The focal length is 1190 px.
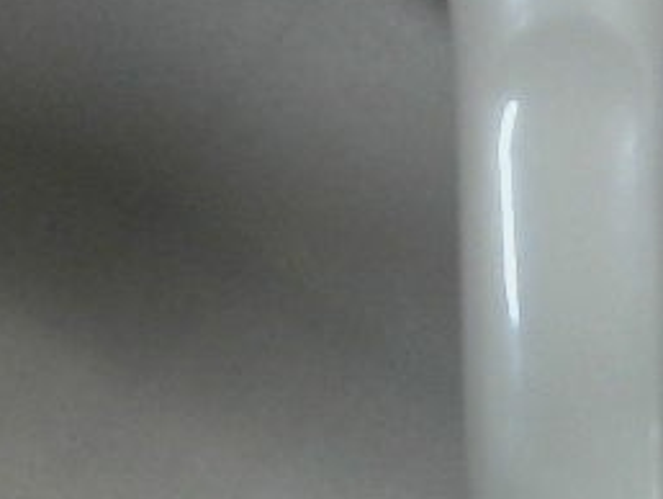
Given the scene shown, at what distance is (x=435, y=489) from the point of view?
27.2 cm

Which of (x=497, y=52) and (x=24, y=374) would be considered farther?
(x=24, y=374)

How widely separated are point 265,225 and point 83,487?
8.9 centimetres

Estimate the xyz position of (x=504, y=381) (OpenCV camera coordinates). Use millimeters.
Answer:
(18, 14, 123)

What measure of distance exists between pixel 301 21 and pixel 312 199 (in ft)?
0.120

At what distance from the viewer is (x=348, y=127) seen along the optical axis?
0.224m

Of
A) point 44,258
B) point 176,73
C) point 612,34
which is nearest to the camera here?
point 612,34

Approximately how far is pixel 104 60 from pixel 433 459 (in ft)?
0.368

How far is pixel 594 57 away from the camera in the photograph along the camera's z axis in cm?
11.8

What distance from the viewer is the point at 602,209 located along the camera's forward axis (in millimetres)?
119

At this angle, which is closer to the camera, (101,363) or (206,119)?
(206,119)

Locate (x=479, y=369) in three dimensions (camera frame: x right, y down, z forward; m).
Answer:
(0.016, 0.013, 0.126)

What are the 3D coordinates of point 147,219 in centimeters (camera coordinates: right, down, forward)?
(-3.6, -0.6, 24.2)

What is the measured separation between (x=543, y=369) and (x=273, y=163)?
0.385 ft

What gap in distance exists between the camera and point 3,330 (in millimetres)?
264

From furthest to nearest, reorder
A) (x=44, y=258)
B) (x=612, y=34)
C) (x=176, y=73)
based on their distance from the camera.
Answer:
(x=44, y=258), (x=176, y=73), (x=612, y=34)

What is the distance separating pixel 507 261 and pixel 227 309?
0.448 feet

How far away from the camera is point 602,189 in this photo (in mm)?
119

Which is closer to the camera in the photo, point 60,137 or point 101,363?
point 60,137

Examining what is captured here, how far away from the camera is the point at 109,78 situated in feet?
0.742

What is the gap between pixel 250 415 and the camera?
0.267 metres

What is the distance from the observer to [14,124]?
9.24 inches

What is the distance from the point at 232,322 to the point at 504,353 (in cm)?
13.6
